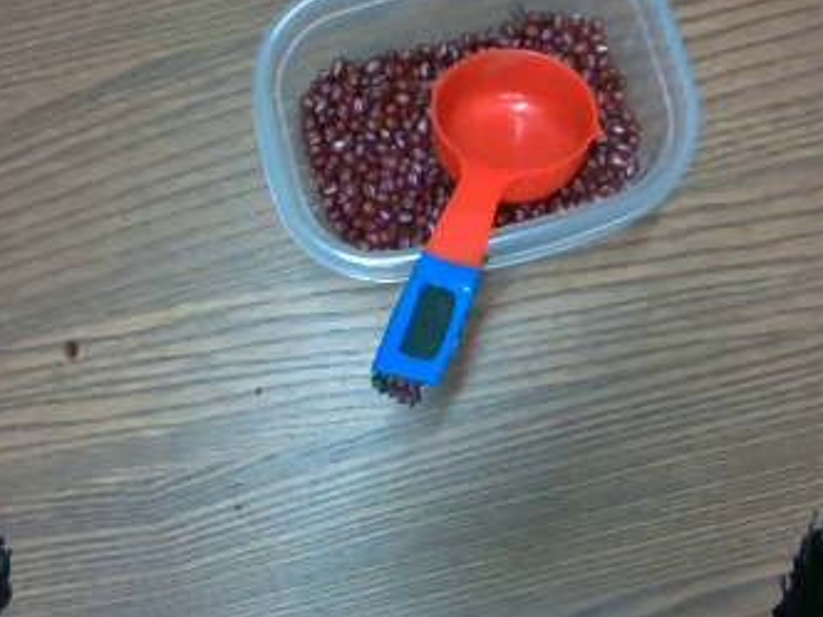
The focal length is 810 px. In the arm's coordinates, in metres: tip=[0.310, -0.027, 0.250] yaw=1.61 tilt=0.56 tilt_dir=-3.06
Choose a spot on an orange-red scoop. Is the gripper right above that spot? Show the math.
Orange-red scoop: pixel (514, 125)
Going straight down, the gripper lands at: (422, 431)
Gap right in the image ≈ 0.038 m
Gap up in the image ≈ 0.128 m
Image right, in the arm's axes = (cos(yaw), sin(yaw)) = (cos(1.61), sin(1.61)) = (-0.039, 0.999)
Image up, in the arm's axes = (-sin(yaw), cos(yaw)) = (-0.999, -0.039)
Move = gap right * image right + gap up * image up = 0.038 * (-0.039, 0.999) + 0.128 * (-0.999, -0.039) = (-0.129, 0.033) m
New position = tip + move = (0.310, -0.027) + (-0.129, 0.033) = (0.181, 0.006) m
Distance to move = sqrt((-0.129)^2 + 0.033^2) = 0.133 m
Lined up (within 0.02 m)? 0.133 >= 0.02, so no
